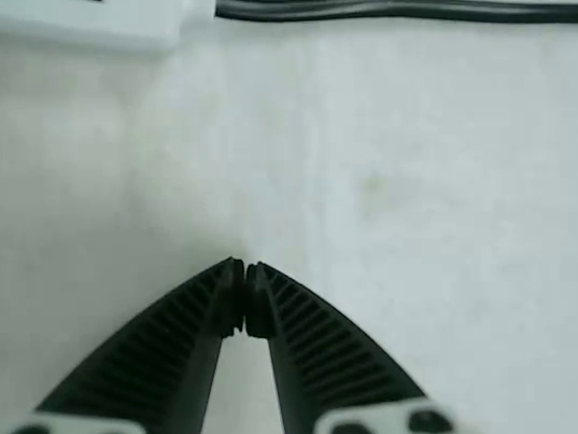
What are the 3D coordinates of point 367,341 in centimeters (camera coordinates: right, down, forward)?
(1.6, 2.5, 9.9)

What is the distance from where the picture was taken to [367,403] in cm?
8.5

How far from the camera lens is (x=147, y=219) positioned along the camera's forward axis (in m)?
0.15

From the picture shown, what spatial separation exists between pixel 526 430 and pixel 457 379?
0.129ft

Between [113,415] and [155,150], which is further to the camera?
[155,150]

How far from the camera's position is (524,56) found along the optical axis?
0.558 ft

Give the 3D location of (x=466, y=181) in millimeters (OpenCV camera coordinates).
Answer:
(62, -12, 173)

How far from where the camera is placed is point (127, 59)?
142 mm

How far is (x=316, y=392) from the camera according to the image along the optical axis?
0.292 feet

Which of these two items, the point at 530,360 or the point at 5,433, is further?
the point at 530,360

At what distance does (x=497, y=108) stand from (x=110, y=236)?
0.449ft

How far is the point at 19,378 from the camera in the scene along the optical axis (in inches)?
5.87

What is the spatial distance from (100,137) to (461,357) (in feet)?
0.48

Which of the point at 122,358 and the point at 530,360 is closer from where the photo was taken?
the point at 122,358

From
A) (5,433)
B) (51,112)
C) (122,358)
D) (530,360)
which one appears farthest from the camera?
(530,360)

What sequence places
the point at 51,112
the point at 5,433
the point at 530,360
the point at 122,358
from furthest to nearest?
the point at 530,360, the point at 51,112, the point at 122,358, the point at 5,433

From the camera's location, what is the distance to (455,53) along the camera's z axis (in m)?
0.17

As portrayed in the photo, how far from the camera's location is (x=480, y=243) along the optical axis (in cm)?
17.8

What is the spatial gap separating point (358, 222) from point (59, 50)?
10.6 cm

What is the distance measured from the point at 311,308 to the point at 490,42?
0.381ft

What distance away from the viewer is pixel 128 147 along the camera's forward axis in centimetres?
14.6

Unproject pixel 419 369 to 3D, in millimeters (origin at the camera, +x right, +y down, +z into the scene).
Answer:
(48, 56, 180)
